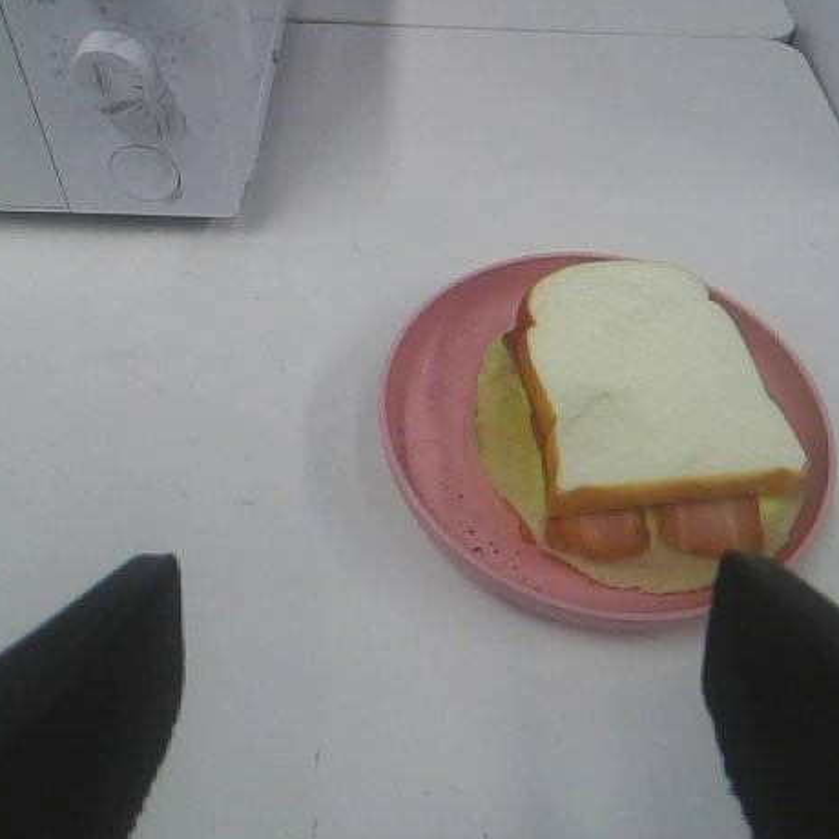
**Question:** tool tip to the sandwich, distance please
(1) 270 mm (2) 575 mm
**Answer:** 1

**Question:** tool tip to the small round button at (143, 172), distance please
(1) 606 mm (2) 427 mm (3) 301 mm
**Answer:** 2

**Question:** tool tip to the microwave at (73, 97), distance please
(1) 198 mm (2) 93 mm (3) 418 mm
**Answer:** 3

